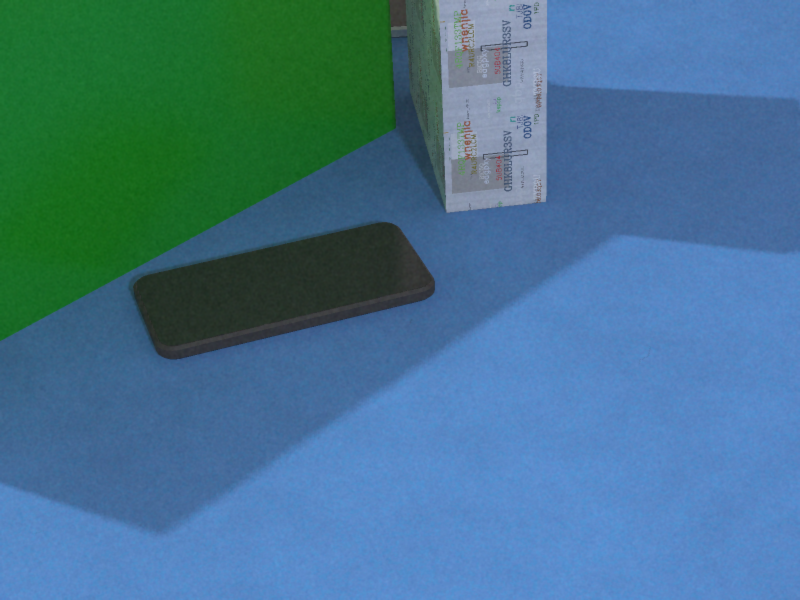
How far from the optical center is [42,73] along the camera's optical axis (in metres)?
0.815

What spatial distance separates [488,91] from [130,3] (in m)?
0.193

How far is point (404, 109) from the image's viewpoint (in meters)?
1.041

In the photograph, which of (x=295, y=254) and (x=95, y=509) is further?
(x=295, y=254)

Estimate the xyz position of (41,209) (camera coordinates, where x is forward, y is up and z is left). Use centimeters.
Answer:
(84.6, 4.5, 17.8)

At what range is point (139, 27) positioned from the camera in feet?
2.780

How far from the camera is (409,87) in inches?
41.89

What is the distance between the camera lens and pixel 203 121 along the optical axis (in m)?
0.904

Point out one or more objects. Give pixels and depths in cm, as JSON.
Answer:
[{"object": "phone", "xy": [281, 289], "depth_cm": 87.1}]

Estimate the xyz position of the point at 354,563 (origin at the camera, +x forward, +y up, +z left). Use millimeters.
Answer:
(715, -111, 19)

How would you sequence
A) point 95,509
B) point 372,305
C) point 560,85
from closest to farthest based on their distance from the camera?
point 95,509
point 372,305
point 560,85

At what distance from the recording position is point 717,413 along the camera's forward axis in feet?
2.579

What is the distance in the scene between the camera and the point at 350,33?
961 millimetres

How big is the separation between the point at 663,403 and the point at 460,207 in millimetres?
197

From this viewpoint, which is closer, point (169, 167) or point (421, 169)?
point (169, 167)

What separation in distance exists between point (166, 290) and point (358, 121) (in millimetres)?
183

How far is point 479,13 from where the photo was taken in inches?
34.39

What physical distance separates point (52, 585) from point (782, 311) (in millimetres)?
381
